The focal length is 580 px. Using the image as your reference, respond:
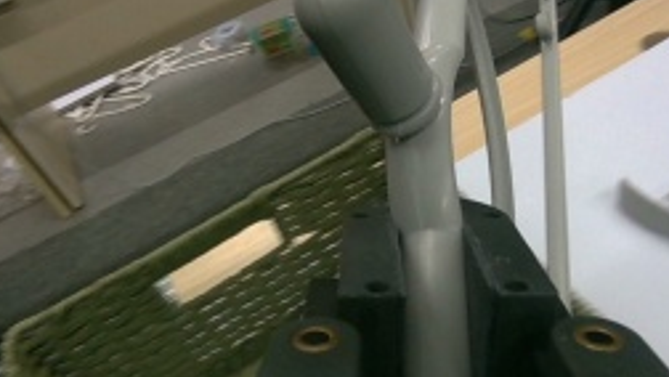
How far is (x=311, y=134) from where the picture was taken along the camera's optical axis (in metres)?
1.581

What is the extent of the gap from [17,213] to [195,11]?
2.442 ft

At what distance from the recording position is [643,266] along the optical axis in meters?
0.380

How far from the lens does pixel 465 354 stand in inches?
3.30

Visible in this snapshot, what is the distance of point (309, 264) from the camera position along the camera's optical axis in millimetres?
395

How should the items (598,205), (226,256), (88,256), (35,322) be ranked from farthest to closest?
(88,256) → (226,256) → (598,205) → (35,322)

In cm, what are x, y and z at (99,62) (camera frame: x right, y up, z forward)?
(-56.9, 30.6, 145.3)

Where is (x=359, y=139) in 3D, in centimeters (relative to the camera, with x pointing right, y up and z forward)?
(1.6, 3.0, 36.0)

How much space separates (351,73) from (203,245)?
275 mm

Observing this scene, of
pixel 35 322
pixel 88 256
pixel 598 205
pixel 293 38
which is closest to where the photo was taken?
pixel 35 322

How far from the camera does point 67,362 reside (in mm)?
344

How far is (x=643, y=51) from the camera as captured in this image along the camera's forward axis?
1.840 ft

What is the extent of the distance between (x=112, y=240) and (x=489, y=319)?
1.492 m

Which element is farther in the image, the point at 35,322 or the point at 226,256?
the point at 226,256

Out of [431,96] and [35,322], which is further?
[35,322]

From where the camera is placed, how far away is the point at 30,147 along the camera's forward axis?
149.6 cm

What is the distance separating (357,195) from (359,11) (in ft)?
0.997

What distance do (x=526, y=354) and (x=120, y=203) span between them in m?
1.597

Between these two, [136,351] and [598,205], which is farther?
[598,205]

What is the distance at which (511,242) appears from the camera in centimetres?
9.0

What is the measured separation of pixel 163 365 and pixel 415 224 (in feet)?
1.074

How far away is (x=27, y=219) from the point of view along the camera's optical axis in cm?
160.6

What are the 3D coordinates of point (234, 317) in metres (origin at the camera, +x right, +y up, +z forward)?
(-0.066, -0.086, 0.388)
